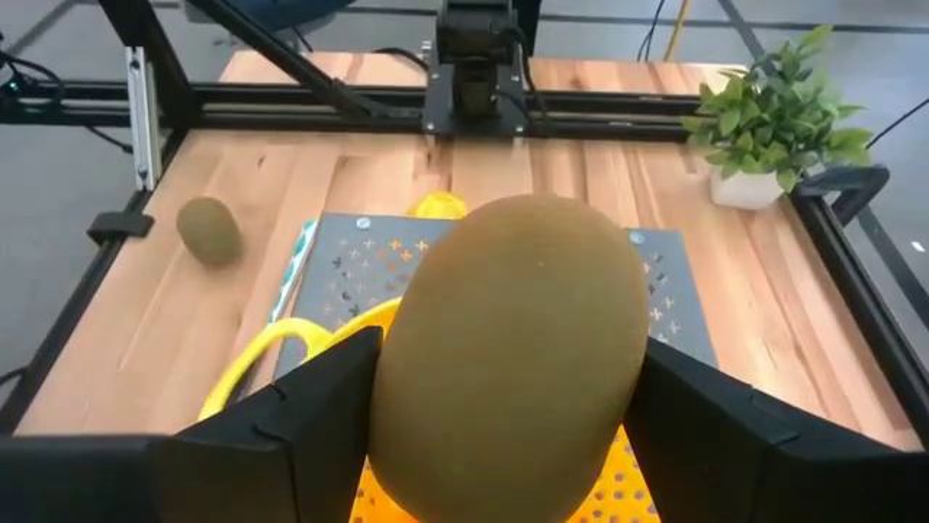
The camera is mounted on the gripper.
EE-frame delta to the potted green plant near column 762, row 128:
26.7 cm to the right, 2.2 cm up and 35.2 cm forward
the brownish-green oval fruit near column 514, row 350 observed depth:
7.9 cm
